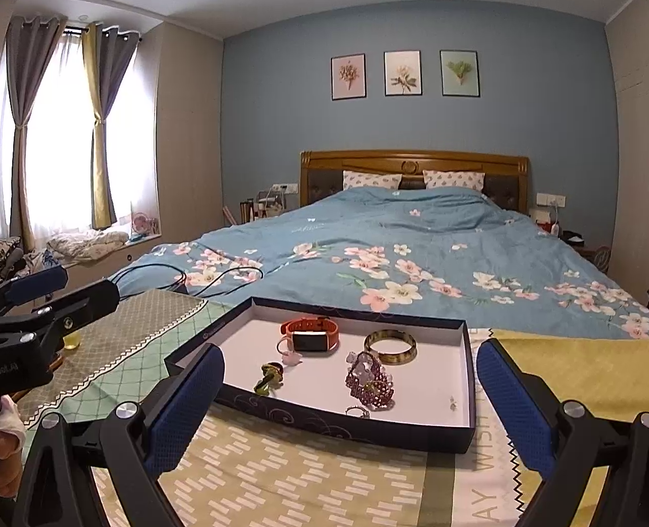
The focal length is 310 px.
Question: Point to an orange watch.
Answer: 312,334

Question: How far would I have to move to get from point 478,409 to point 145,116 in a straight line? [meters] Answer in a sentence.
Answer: I'd say 2.87 metres.

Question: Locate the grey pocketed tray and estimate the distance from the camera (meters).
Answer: I'd need a view that shows the grey pocketed tray, and this one doesn't.

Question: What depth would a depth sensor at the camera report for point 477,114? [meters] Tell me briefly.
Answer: Roughly 1.95 metres from the viewpoint.

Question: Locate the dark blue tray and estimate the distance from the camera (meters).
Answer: 326,416, 0.23 metres

